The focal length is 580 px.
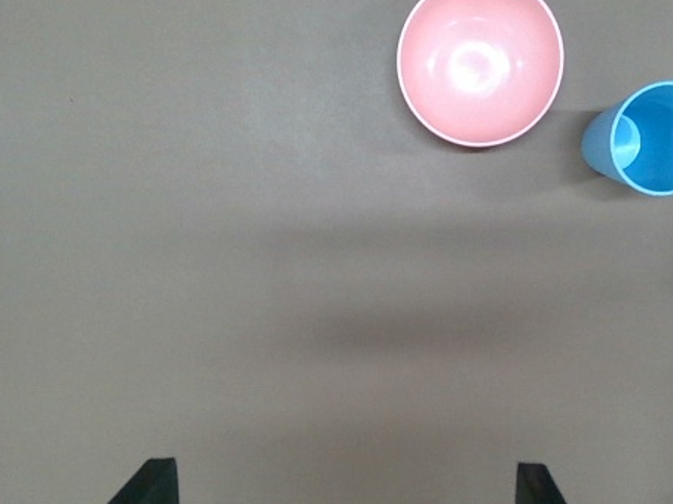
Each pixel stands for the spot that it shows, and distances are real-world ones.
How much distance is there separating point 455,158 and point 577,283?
16.7 cm

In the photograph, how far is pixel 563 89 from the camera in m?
0.504

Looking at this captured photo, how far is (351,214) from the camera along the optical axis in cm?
53.8

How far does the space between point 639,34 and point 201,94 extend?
1.300ft

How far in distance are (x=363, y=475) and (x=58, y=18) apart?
1.680ft

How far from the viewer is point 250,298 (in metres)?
0.558

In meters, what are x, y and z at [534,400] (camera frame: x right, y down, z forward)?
(0.196, 0.148, 0.551)

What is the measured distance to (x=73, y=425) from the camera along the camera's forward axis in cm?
59.4

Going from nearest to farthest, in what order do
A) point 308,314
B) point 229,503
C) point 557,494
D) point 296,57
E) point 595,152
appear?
1. point 557,494
2. point 595,152
3. point 296,57
4. point 308,314
5. point 229,503

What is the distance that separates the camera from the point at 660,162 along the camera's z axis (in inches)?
18.24

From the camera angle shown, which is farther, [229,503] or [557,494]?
[229,503]

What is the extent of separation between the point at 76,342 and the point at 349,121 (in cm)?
34.0

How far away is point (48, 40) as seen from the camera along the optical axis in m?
0.537

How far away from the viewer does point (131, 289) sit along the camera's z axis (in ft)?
1.858

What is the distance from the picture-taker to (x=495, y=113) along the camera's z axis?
0.489 metres

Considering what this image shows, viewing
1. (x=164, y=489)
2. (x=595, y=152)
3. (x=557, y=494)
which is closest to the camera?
(x=557, y=494)

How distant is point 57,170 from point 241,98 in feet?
0.604

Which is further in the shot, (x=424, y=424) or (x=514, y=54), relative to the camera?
(x=424, y=424)

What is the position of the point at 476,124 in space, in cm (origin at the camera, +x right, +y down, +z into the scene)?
(12.1, -11.0, 49.0)

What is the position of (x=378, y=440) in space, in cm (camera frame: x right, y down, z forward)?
(4.2, 18.9, 57.0)

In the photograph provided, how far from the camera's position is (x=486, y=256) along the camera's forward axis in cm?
53.3

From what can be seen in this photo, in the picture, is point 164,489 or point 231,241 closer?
point 164,489

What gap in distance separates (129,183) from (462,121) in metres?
0.309
